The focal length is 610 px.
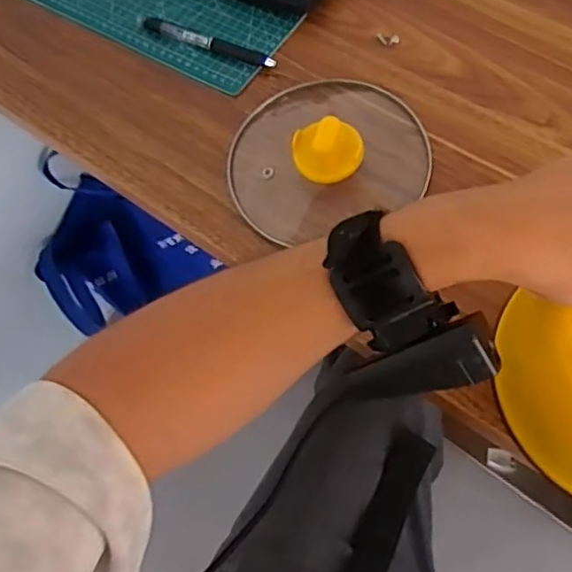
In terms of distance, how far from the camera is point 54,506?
27.5 cm

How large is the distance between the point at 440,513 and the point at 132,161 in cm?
80.0

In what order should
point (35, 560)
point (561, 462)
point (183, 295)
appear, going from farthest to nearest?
point (561, 462), point (183, 295), point (35, 560)

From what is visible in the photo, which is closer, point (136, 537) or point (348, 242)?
point (348, 242)

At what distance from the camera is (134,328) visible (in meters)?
0.309

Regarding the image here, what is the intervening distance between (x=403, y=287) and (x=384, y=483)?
0.354m

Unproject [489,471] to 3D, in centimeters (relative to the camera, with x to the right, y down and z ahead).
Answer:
(34.2, 30.7, 103.3)

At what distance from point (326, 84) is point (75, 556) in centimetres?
39.5

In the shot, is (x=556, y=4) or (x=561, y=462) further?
(x=556, y=4)

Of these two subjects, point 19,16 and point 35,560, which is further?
point 19,16

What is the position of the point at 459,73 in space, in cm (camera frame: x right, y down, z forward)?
(15.2, -18.5, 50.2)

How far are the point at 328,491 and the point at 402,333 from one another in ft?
1.014

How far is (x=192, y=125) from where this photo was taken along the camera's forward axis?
52.5cm

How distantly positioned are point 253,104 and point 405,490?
36.8 centimetres

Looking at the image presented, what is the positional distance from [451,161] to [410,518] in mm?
327

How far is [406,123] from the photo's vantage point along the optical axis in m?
0.489

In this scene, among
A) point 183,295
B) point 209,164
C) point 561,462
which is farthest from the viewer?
point 209,164

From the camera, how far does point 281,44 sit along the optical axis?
542 mm

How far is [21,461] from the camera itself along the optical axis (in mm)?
282

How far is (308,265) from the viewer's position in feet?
0.915

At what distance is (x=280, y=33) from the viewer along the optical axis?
0.549m

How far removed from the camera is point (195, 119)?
525mm

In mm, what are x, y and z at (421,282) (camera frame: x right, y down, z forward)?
(59, -2, 263)
